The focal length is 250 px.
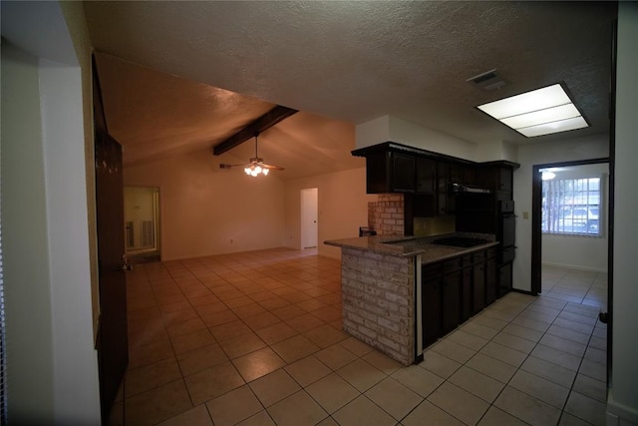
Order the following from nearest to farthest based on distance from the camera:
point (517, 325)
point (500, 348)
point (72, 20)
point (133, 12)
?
1. point (72, 20)
2. point (133, 12)
3. point (500, 348)
4. point (517, 325)

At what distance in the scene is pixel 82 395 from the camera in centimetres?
107

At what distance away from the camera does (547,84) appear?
2.04 meters

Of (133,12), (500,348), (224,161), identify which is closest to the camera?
(133,12)

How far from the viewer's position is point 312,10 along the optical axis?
124 centimetres

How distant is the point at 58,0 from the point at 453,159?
12.5 ft

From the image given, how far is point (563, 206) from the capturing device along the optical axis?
18.6 ft

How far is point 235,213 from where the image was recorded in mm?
7605

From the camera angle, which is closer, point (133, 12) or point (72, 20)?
point (72, 20)

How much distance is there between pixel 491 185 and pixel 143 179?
24.3 feet

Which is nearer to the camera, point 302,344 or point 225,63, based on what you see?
point 225,63

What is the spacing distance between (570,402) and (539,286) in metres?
2.73

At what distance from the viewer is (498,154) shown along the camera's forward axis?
12.3 ft

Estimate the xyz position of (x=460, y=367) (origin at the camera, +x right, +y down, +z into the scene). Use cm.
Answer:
(125, 137, 222)

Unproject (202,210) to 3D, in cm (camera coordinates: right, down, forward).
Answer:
(-327, -8, 702)

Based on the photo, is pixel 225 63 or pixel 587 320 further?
pixel 587 320

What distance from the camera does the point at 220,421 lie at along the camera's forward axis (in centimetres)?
168

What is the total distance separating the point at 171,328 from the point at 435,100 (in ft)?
12.4

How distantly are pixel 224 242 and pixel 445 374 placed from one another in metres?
6.56

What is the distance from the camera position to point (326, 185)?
23.1ft

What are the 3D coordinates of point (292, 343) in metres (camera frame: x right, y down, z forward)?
(-0.28, 1.37, 2.62)

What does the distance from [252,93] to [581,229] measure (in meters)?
7.16

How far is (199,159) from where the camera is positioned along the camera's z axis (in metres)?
6.90
